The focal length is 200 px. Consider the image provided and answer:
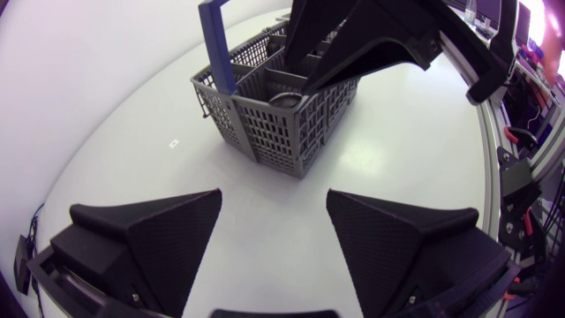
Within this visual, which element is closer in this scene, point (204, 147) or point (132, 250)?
point (132, 250)

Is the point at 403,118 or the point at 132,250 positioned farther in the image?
the point at 403,118

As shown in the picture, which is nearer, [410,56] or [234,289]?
[410,56]

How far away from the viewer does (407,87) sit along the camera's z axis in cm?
32.8

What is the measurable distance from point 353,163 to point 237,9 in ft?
2.742

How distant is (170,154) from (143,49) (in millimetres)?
451

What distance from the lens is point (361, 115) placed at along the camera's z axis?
0.298 metres

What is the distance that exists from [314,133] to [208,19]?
0.494 feet

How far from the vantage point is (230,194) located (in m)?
0.247

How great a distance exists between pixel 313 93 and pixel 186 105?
0.349 m

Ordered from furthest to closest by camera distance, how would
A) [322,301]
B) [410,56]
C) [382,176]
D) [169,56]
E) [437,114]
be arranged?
[169,56], [437,114], [382,176], [322,301], [410,56]

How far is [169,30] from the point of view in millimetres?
542

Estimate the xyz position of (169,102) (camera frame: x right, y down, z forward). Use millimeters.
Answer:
(-246, -100, 421)

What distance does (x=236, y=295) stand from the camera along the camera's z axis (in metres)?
0.166

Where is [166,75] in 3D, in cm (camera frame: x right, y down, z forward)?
(-33.4, -21.3, 53.2)

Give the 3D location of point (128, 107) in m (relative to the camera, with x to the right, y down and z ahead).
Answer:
(-0.423, -0.107, 0.462)

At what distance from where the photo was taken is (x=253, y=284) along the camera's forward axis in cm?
17.2

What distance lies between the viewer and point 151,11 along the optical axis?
1.486 feet

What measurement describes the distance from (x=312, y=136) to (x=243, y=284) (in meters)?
0.177

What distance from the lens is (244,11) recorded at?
764 millimetres

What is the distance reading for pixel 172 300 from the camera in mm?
49

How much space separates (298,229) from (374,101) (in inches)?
9.88

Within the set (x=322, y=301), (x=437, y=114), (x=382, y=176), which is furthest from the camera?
(x=437, y=114)
